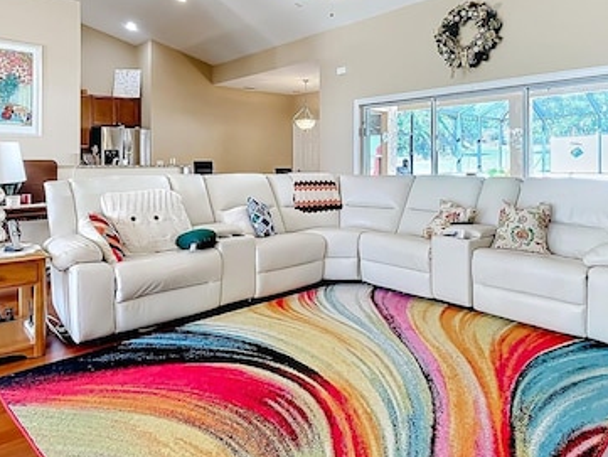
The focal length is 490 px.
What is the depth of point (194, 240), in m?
3.508
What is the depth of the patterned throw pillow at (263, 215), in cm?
416.4
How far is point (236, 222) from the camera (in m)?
4.152
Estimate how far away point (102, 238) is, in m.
3.215
